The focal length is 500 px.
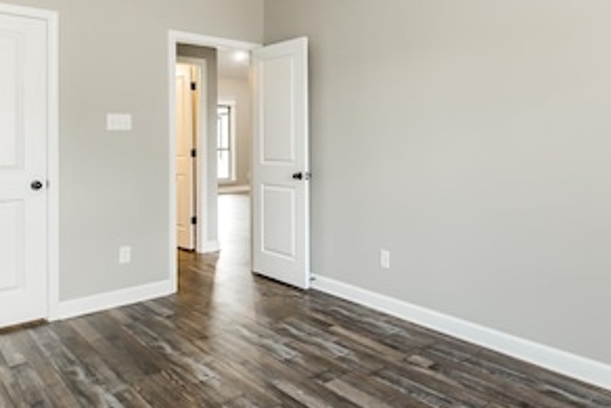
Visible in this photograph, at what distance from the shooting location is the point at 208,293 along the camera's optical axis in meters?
4.24

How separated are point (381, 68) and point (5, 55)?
2522 mm

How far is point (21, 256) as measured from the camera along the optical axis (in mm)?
3651

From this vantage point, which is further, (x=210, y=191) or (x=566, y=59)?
(x=210, y=191)

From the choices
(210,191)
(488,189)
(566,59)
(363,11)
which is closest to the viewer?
(566,59)

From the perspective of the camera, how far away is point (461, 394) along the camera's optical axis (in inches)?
99.2

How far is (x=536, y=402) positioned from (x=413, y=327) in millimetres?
1049

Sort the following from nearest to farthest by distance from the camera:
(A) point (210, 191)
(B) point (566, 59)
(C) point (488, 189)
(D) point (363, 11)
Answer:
(B) point (566, 59) → (C) point (488, 189) → (D) point (363, 11) → (A) point (210, 191)

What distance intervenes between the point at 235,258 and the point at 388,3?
3.15 metres

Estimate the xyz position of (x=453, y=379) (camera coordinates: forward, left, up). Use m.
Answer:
(2.67, -0.78, -0.89)

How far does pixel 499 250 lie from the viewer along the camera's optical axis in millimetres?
2870

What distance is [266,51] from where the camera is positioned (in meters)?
4.26

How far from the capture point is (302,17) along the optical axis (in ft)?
13.4

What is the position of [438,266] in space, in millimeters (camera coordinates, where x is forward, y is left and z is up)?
(3246, -883, -386)

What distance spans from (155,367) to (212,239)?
2.88 meters

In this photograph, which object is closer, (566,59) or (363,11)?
(566,59)

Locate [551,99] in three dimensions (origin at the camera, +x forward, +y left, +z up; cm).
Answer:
(248, -133, 57)

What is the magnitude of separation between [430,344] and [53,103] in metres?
2.99

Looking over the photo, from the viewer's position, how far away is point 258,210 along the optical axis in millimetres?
4641

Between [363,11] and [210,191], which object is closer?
[363,11]

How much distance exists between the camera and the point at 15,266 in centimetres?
364

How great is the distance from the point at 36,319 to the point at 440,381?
2742mm

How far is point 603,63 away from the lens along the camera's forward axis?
225 centimetres
